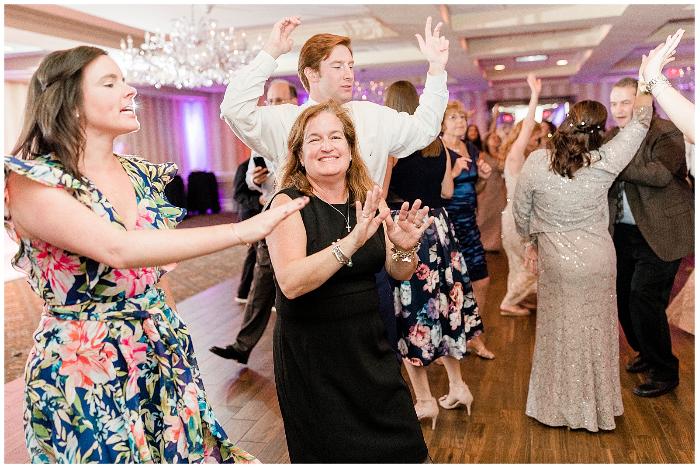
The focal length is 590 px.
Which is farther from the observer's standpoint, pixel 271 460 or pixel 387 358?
pixel 271 460

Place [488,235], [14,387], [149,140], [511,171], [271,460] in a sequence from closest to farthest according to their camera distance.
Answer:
[271,460], [14,387], [511,171], [488,235], [149,140]

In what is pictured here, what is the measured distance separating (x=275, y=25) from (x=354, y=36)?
6.56 metres

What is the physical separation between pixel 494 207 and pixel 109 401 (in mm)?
6524

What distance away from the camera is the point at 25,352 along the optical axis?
13.5 feet

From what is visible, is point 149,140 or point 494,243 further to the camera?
point 149,140

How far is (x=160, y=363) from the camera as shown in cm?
138

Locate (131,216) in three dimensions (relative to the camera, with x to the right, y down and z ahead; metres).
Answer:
(-0.52, -0.04, 1.39)

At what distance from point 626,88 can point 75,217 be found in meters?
2.79

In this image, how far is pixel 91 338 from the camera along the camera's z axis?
1.30m

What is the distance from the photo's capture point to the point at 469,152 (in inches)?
162

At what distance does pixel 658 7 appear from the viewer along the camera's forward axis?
5797 millimetres

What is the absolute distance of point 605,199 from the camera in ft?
8.81

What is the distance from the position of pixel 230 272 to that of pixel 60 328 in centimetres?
583

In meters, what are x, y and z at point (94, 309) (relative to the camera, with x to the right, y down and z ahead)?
(-0.57, 0.17, 1.32)

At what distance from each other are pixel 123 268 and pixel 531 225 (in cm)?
212

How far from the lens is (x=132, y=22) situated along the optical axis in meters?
7.76

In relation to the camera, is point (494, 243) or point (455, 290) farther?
point (494, 243)

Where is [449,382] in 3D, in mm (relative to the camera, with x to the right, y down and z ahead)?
(512, 758, 2996)

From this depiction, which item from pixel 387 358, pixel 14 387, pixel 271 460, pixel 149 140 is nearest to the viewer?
pixel 387 358

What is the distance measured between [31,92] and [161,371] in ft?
2.26

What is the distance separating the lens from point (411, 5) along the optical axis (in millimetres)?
5629

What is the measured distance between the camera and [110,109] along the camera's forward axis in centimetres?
132
